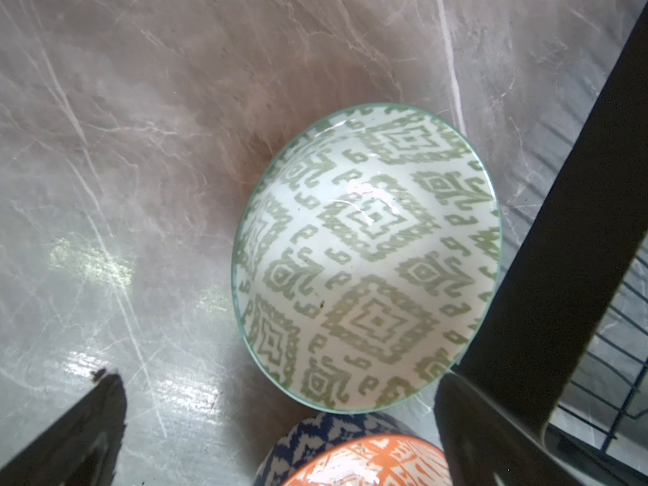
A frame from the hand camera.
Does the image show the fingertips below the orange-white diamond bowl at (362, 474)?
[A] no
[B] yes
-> A
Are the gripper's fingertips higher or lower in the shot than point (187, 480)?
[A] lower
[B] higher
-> B
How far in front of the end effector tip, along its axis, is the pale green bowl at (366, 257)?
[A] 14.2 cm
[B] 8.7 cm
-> B
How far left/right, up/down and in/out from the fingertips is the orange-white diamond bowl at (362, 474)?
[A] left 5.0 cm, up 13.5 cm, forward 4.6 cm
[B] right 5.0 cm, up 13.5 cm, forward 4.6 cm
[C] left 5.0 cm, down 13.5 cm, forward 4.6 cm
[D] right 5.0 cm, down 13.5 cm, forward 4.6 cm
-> D
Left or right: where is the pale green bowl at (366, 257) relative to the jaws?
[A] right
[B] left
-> A
